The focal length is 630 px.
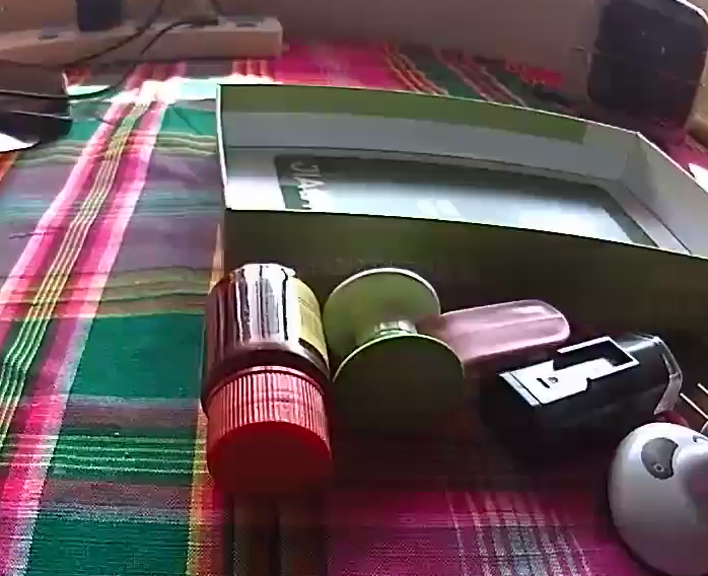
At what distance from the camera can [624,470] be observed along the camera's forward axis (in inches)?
5.91

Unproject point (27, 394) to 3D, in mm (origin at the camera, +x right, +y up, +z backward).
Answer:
(-92, -27, -158)

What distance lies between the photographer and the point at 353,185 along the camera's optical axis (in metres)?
0.29

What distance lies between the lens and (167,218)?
0.25 m

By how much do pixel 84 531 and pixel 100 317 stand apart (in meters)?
0.08

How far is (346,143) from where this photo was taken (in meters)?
0.32

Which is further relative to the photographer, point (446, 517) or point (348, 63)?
point (348, 63)

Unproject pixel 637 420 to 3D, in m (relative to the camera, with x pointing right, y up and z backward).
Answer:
(0.087, -0.035, -0.173)

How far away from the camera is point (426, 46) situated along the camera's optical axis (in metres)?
0.64

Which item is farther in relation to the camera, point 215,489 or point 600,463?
point 600,463

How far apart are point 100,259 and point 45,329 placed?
0.143ft

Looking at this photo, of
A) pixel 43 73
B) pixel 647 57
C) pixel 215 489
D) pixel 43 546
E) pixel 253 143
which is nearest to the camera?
pixel 43 546

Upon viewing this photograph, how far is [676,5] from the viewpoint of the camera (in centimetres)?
43.9

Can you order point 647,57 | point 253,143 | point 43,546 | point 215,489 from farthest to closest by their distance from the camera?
point 647,57 > point 253,143 > point 215,489 > point 43,546

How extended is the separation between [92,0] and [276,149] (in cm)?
30.1

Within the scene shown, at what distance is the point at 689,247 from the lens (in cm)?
30.6

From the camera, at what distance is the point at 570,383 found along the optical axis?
164 millimetres

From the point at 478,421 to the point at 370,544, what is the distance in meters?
0.05

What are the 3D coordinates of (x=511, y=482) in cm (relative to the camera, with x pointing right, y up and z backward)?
(4.3, -4.9, -15.6)

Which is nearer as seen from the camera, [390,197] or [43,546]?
[43,546]

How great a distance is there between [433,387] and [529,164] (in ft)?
0.75

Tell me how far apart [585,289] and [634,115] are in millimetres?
349

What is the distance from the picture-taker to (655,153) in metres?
0.33
